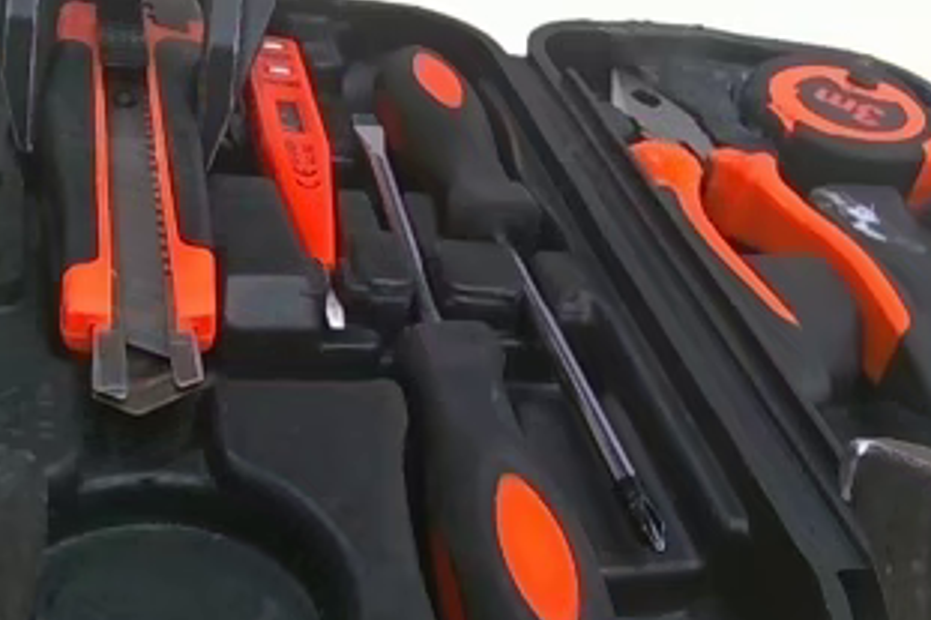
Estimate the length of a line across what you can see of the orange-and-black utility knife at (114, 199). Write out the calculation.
Physical span ~ 3.0 cm
Edge pixels: (58, 203), (208, 194)
Apparent span = sqrt((208 - 58)**2 + (203 - 194)**2) = 150 px
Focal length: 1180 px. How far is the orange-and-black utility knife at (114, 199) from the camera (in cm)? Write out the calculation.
Distance from the camera = focal length * physical span / apparent span = 1180 * 3.0 / 150 = 23.6 cm
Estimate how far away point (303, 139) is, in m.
0.287
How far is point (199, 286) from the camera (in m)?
0.220
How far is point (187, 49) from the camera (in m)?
0.283
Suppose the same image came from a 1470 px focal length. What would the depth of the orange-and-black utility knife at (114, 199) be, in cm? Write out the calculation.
Distance from the camera = focal length * physical span / apparent span = 1470 * 3.0 / 150 = 29.4 cm
